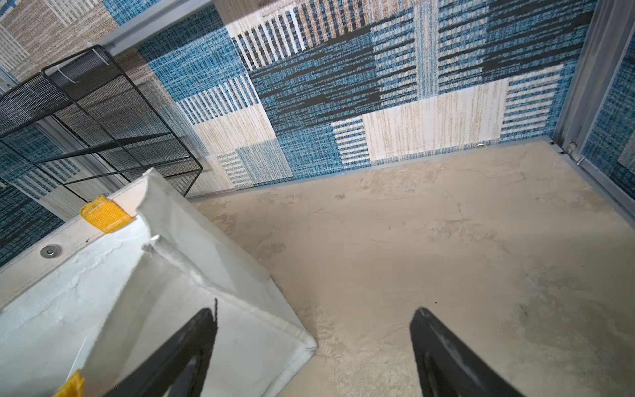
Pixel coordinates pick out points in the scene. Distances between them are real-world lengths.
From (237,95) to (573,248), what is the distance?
0.611 m

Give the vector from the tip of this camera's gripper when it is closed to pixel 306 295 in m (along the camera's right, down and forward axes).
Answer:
(-0.012, 0.094, 0.254)

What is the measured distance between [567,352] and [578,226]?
16.1cm

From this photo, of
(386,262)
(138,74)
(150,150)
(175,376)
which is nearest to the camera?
(175,376)

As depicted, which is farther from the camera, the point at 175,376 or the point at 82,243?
the point at 82,243

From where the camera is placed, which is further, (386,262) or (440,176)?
(440,176)

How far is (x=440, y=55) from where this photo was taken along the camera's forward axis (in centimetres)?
38.9

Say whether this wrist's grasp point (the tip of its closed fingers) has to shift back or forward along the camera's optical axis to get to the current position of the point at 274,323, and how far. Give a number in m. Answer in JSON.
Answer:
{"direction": "forward", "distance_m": 0.143}

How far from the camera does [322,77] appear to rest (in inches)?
17.78

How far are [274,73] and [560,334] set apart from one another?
1.805 feet

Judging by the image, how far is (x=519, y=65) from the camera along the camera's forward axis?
37.2 centimetres

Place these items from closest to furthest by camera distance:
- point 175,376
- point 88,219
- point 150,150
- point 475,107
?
1. point 175,376
2. point 88,219
3. point 475,107
4. point 150,150

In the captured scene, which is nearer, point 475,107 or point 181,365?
point 181,365

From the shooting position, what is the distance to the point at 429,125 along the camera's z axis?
1.529ft

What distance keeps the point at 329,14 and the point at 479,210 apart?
0.393 metres

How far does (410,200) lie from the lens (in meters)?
0.414

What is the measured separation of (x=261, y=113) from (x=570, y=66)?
0.561 metres

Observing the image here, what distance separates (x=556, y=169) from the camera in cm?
35.3

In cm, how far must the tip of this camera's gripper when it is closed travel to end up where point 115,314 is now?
12.9

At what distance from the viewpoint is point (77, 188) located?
691mm

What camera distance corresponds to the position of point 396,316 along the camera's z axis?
0.943 feet

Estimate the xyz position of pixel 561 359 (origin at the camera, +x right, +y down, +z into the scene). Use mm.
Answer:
(238, 146, 214)

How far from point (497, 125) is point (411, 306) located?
1.249 ft

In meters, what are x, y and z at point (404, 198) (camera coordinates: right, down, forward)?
(0.172, 0.003, 0.424)

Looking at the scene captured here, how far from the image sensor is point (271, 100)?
50.3 cm

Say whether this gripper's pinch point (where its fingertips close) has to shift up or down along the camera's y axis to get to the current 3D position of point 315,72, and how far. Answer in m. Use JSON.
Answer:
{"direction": "up", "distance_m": 0.283}

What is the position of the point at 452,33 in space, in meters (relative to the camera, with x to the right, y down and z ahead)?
(0.229, -0.250, 0.367)
